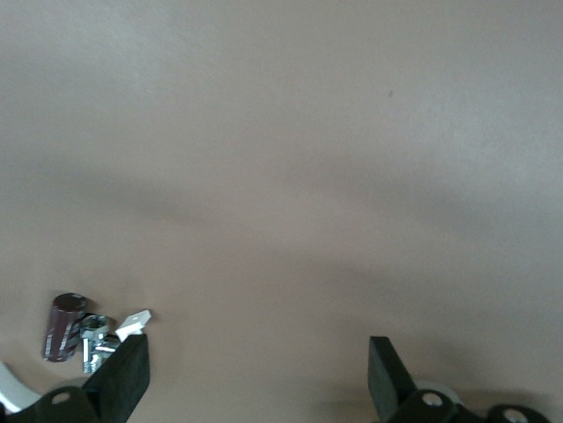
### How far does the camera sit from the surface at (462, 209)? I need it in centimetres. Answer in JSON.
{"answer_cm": 34.4}

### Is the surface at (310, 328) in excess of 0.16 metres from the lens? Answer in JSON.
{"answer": true}

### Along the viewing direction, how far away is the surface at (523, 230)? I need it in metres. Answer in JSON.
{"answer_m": 0.351}

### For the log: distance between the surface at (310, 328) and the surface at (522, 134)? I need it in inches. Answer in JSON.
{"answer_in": 10.5}

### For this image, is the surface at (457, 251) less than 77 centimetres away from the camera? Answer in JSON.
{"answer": true}

